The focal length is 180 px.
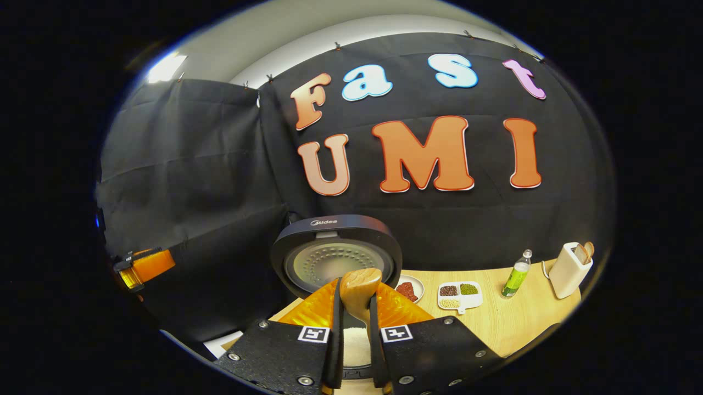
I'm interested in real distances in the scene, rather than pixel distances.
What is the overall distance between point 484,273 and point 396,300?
69.1 centimetres

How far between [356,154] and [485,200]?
563 millimetres

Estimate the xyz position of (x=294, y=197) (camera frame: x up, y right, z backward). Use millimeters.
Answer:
(24, -351, -999)

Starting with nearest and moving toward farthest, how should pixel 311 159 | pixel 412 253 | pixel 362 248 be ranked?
pixel 362 248 < pixel 412 253 < pixel 311 159

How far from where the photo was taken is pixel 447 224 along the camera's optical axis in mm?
612

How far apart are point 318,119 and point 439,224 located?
29.89 inches

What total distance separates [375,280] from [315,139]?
81.7 centimetres

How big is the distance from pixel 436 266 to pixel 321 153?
79.5cm

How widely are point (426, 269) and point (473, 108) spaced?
795 mm

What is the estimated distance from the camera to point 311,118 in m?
0.775

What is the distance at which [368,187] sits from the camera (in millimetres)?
731

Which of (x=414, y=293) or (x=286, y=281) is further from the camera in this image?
(x=414, y=293)

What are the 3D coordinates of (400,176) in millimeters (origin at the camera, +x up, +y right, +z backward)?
(108, 182, -657)

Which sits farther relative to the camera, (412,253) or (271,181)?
(271,181)

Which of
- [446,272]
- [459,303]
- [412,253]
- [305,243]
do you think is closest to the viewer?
[305,243]

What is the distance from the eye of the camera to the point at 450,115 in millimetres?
505

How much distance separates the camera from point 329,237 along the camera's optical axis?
0.736 ft

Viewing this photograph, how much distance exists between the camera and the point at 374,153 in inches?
26.85

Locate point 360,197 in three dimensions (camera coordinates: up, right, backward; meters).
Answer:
(0.020, 0.027, -0.761)

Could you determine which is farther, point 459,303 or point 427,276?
point 427,276

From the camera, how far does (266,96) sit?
87.0 cm

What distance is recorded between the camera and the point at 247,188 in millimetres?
828

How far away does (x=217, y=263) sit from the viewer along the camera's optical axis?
0.578 m
